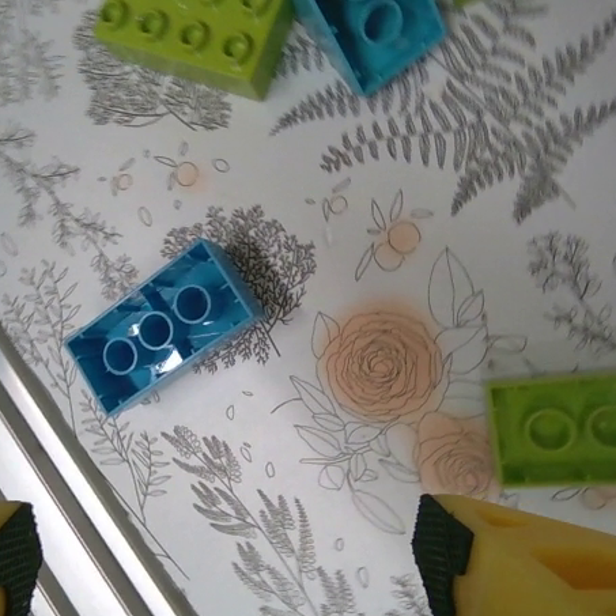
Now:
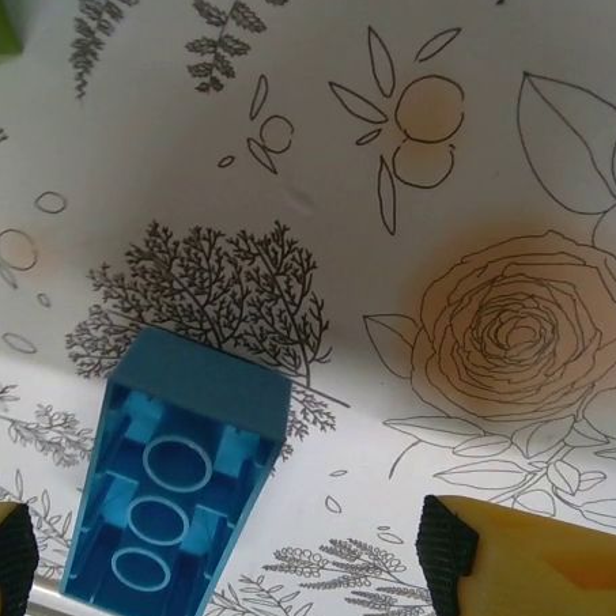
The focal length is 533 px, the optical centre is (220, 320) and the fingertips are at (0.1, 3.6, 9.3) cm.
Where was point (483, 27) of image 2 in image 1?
[441, 220]
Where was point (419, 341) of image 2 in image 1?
[335, 341]
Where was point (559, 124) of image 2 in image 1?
[448, 277]
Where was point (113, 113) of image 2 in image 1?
[279, 150]
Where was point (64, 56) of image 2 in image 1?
[277, 116]
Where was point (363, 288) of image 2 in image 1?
[327, 298]
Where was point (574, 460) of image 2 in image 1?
[367, 458]
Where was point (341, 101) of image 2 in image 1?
[372, 210]
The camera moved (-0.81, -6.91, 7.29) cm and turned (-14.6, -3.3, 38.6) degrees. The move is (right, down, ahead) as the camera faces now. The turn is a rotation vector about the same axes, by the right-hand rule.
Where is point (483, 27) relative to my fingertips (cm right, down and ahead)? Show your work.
In image 1: (441, 220)
Lens distortion: small
Without the rotation = (441, 220) rotated by (14.6, 3.3, -38.6) degrees = (329, -75)
Disparity in x = 329 - 483 = -154 px
Pixels from centre = 329 - 220 = 109 px
Depth = (focal length * move right - pixels from centre * move ahead) / disparity = (533 * (-0.81) - 109 * 7.29) / (-154) = (-431.73 - 794.61) / (-154) = -1226.34 / (-154) = 8.0 cm
Right of the camera = (x - centre x) * depth / focal length = (483 - 220) * 8.0 / 533 = 3.9 cm
Down from the camera = (y - centre y) * depth / focal length = (27 - 320) * 8.0 / 533 = -4.4 cm
From the fingertips = (right, down, depth) - fingertips = (3.9, -4.4, 8.0) - (0.1, 3.6, 9.3) = (3.8, -8.0, -1.3) cm
Between the fingers? no
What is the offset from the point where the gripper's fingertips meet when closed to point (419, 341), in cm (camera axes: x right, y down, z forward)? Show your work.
In image 1: (335, 341)
Lens distortion: small
Without the rotation = (335, 341) rotated by (14.6, 3.3, -38.6) degrees = (312, 121)
Disparity in y = 121 - 341 = -220 px
Pixels from centre = 121 - 320 = -199 px
Depth = (focal length * move down - pixels from centre * move ahead) / disparity = (533 * (-6.91) - (-199) * 7.29) / (-220) = (-3683.03 - (-1450.71)) / (-220) = -2232.32 / (-220) = 10.1 cm
Right of the camera = (x - centre x) * depth / focal length = (419 - 220) * 10.1 / 533 = 3.8 cm
Down from the camera = (y - centre y) * depth / focal length = (341 - 320) * 10.1 / 533 = 0.4 cm
From the fingertips = (right, down, depth) - fingertips = (3.8, 0.4, 10.1) - (0.1, 3.6, 9.3) = (3.7, -3.2, 0.8) cm
Between the fingers? no
